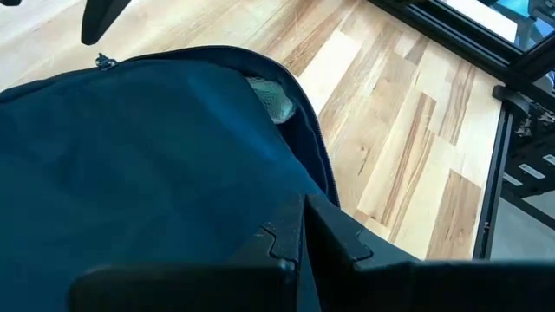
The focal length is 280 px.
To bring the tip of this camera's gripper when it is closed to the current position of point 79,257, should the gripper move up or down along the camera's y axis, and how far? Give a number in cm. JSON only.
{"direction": "down", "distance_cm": 3.8}

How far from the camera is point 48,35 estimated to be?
301 mm

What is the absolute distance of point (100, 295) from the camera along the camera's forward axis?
0.115 ft

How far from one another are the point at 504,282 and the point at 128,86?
0.215 meters

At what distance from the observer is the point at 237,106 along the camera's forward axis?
7.92 inches

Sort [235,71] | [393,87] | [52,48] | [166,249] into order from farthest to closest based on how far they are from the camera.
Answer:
[393,87]
[52,48]
[235,71]
[166,249]

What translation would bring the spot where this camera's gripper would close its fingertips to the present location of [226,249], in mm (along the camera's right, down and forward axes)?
(-42, 35, 57)

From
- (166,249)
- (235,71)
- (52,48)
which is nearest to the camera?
(166,249)

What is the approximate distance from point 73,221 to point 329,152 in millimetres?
240

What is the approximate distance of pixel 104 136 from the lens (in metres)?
0.185

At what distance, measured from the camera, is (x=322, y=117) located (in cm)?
33.7

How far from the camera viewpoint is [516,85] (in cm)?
43.2

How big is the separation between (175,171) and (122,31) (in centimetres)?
24.3

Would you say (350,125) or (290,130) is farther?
(350,125)

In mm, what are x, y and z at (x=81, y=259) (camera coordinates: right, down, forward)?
(-113, 58, 159)

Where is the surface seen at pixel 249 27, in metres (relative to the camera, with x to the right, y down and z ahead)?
(-0.041, -0.176, 0.373)

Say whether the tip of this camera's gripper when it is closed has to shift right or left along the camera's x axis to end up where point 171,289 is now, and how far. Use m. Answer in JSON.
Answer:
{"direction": "left", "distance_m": 0.024}

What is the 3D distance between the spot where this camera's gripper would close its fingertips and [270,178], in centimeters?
6.8

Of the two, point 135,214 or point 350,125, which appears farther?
point 350,125

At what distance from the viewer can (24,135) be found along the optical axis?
0.177m

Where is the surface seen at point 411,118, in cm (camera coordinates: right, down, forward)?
(17.4, -5.4, 36.9)

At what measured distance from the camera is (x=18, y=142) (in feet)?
0.575

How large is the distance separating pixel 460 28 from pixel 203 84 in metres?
0.463

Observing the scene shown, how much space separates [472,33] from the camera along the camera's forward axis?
0.454 meters

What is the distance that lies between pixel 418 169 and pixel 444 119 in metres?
0.100

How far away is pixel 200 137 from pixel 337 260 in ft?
0.466

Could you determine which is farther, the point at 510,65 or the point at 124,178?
the point at 510,65
